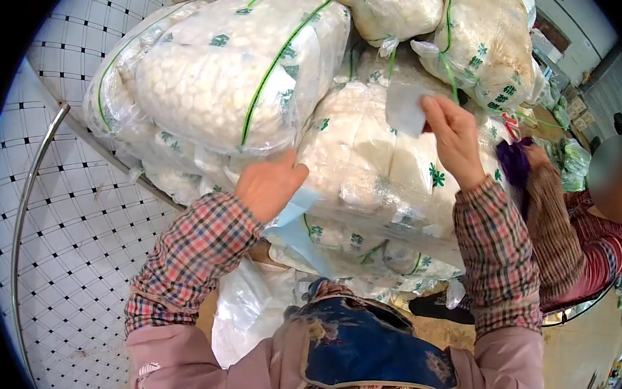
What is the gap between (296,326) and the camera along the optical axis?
0.907 feet

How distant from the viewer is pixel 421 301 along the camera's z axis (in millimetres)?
912

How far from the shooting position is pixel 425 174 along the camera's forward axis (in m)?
0.336

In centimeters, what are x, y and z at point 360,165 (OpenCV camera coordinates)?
(7.5, -4.5, 33.7)

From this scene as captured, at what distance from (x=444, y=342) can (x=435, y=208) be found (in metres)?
1.348

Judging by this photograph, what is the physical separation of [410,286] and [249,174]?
84.3cm

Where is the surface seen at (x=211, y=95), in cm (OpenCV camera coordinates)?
(-12.6, -12.5, 24.0)

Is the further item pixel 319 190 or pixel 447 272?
pixel 447 272

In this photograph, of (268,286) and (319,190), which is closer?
(319,190)

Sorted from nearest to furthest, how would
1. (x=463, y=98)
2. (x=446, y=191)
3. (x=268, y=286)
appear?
(x=446, y=191) → (x=463, y=98) → (x=268, y=286)

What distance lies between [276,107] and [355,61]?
1.206 feet

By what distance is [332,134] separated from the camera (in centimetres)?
36.3

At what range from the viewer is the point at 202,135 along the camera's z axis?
0.281 metres

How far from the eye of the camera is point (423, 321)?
40.97 inches

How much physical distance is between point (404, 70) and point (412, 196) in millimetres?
336

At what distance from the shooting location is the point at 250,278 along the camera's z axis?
1106 mm

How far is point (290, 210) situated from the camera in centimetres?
34.8

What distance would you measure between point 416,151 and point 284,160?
8.71 inches

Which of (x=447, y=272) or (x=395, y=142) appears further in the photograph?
(x=447, y=272)

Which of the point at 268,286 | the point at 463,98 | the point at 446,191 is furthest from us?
the point at 268,286

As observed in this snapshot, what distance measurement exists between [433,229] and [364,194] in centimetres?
13.4

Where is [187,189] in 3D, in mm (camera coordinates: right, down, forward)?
(-374, -20, 602)

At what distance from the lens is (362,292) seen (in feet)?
3.467
